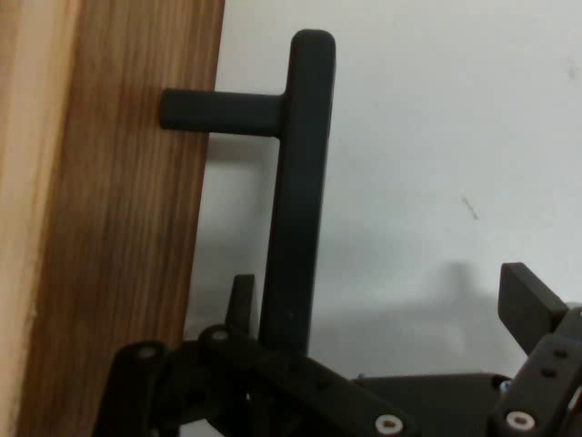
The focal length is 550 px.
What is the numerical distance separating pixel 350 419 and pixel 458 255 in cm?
13.2

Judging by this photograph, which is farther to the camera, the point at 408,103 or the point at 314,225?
the point at 408,103

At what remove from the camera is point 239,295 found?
16.2 centimetres

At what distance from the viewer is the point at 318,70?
0.557 ft

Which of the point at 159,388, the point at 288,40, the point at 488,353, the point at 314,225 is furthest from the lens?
the point at 288,40

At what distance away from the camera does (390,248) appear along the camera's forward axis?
0.717ft

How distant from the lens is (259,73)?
239mm

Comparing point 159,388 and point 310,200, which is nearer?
point 159,388

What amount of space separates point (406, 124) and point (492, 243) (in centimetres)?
5.9

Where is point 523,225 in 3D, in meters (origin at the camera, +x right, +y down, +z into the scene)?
(0.089, 0.003, 0.212)

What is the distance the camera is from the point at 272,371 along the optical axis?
0.369 ft

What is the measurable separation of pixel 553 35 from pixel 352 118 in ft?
0.282

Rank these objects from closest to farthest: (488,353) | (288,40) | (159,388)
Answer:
(159,388)
(488,353)
(288,40)

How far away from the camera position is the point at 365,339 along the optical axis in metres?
0.214

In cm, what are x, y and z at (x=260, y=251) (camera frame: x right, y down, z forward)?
(-1.3, 1.4, 22.6)

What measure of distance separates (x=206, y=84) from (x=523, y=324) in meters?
0.151

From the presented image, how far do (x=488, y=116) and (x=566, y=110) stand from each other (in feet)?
0.094

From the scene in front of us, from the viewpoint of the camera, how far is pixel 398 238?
21.9cm

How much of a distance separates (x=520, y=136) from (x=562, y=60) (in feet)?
0.115

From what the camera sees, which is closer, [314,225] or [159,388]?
[159,388]

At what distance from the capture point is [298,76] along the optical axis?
169 mm

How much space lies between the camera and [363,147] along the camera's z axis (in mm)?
227

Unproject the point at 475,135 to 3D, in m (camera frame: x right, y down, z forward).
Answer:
(0.073, -0.033, 0.221)
